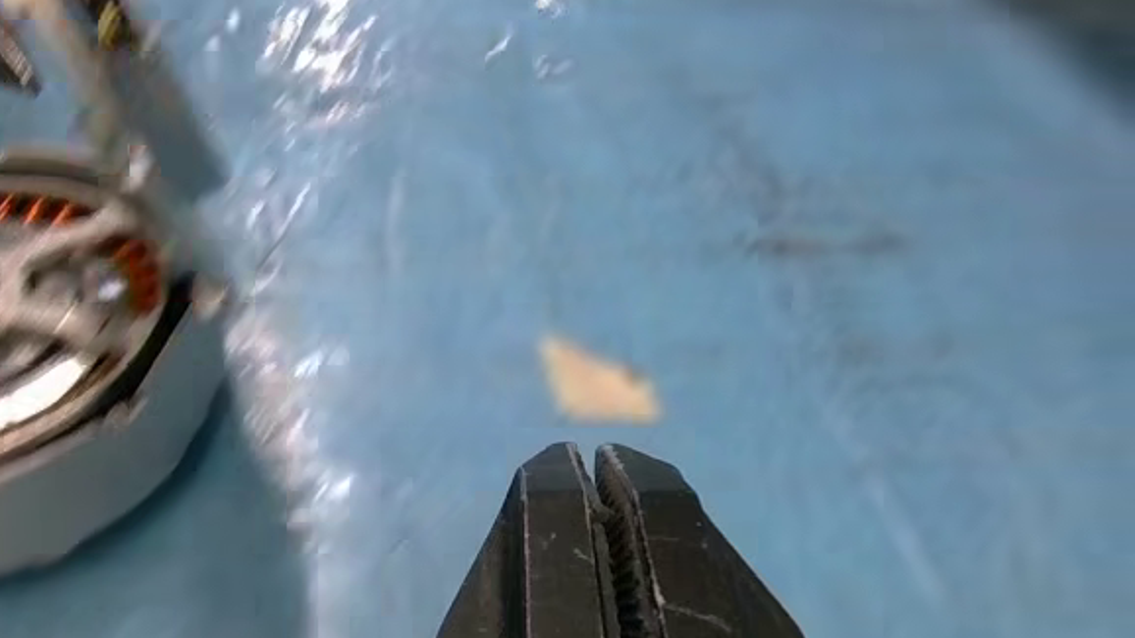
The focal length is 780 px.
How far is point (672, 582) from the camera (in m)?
0.07
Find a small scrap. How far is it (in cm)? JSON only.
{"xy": [597, 383], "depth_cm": 18.4}
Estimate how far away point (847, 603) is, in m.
0.15
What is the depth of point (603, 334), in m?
0.19
